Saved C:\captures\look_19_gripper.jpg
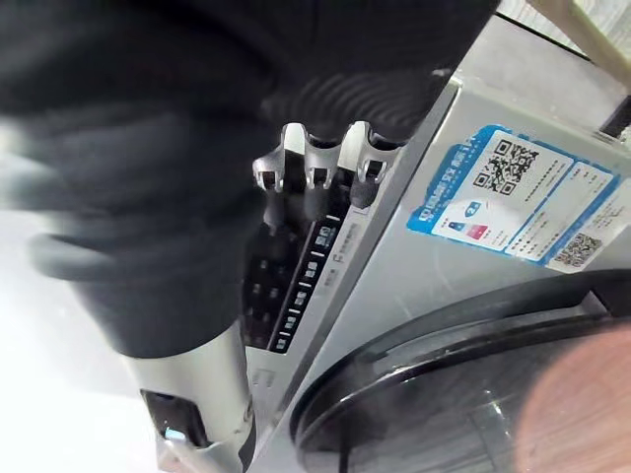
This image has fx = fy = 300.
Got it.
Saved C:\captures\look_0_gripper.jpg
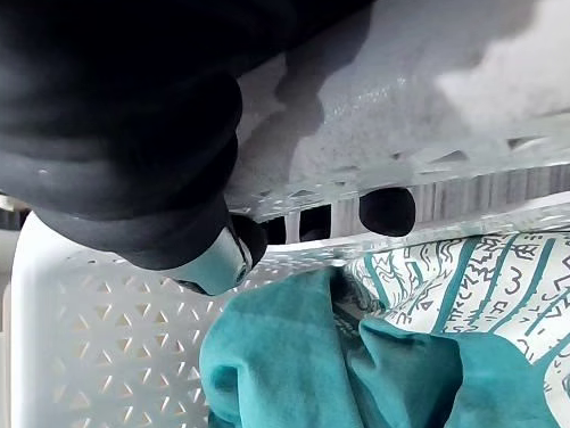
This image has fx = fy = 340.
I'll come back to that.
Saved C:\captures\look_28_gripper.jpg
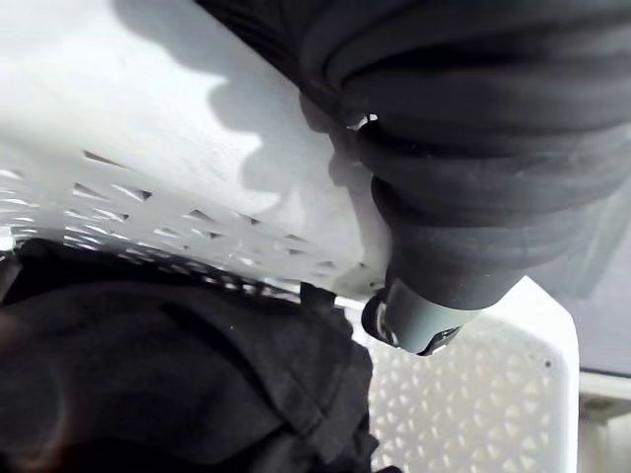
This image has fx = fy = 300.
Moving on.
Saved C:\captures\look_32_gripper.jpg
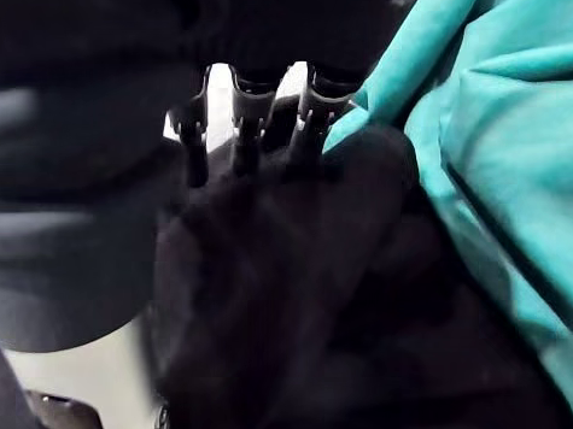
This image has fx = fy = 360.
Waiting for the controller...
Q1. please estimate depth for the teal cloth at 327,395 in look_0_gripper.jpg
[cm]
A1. 14.2 centimeters

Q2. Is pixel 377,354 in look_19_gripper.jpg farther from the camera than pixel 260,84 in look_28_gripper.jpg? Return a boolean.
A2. true

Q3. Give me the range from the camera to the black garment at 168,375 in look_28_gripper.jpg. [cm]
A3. 12.2 centimeters

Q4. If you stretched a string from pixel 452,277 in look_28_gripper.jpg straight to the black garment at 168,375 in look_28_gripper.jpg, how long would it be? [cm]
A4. 11.6 centimeters

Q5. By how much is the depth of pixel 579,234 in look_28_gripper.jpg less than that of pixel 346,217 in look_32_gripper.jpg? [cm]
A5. 6.7 centimeters

